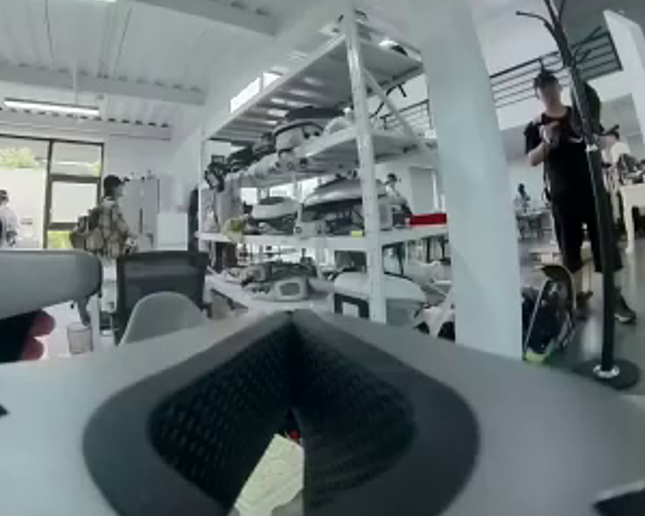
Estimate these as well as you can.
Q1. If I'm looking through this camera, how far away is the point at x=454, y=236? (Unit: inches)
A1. 51.5 in.

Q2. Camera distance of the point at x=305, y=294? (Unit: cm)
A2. Around 182.3 cm.

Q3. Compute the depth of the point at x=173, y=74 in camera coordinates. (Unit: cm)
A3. About 292.8 cm from the camera.

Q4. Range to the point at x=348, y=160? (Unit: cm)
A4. Close to 175.0 cm.

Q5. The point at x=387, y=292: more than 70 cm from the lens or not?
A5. yes

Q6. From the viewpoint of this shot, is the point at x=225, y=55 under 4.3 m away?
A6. yes

